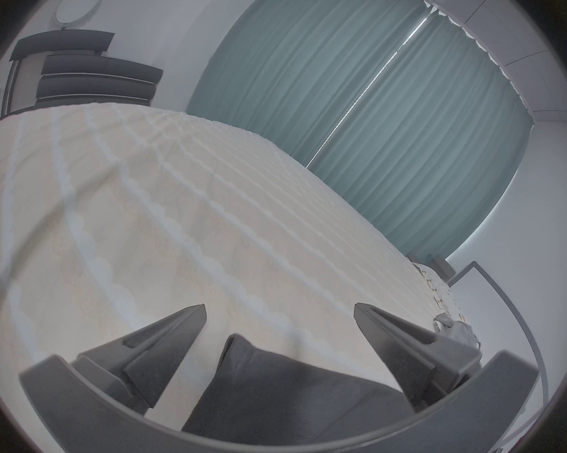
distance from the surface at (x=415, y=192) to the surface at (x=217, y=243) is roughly 165.0 cm
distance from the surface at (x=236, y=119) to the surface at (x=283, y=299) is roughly 181.5 cm
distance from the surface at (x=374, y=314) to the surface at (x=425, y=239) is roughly 182.6 cm
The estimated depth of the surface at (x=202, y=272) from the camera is 13.1 cm.
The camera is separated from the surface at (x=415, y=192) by 119.2 cm.
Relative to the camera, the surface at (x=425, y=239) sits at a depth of 129.6 cm.
